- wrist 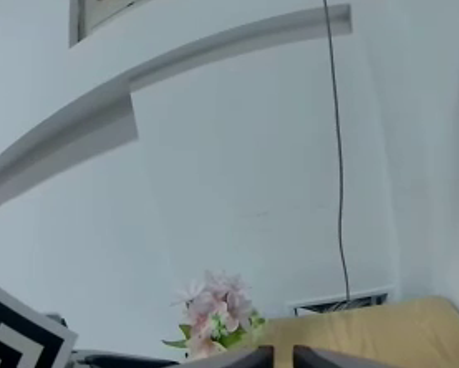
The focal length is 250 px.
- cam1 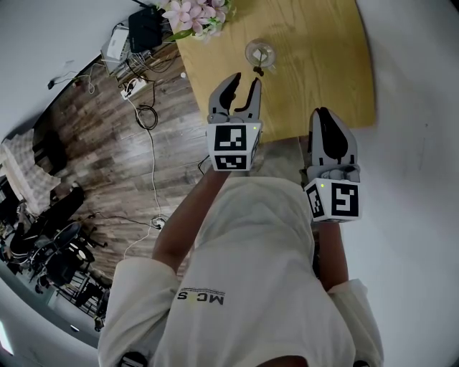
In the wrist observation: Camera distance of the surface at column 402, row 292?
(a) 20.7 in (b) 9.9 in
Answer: a
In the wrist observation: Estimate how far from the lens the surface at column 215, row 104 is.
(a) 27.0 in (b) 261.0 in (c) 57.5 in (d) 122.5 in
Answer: a
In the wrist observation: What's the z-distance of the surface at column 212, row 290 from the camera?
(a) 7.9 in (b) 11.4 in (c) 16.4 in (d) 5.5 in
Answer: c
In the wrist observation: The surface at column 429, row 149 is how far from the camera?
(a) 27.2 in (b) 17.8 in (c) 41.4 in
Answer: b
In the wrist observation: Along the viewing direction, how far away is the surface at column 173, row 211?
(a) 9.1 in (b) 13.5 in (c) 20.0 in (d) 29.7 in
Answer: d
